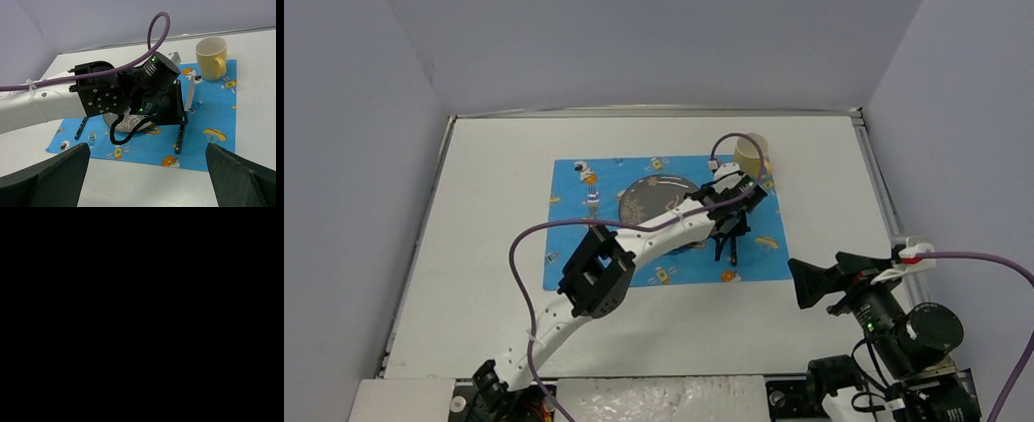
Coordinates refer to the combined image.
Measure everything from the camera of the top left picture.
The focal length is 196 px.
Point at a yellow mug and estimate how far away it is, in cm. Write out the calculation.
Location: (211, 56)
Edges: (211, 37), (211, 80)
Size in the image = 80 - 37 = 43 px
True size ≈ 11.6 cm
Depth = focal length * true size / size in the image = 196 * 11.6 / 43 = 52.9 cm
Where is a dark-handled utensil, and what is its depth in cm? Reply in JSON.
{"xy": [82, 127], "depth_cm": 62.6}
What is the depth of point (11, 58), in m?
0.833
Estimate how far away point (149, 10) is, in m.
0.715
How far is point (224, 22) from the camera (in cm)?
67.7
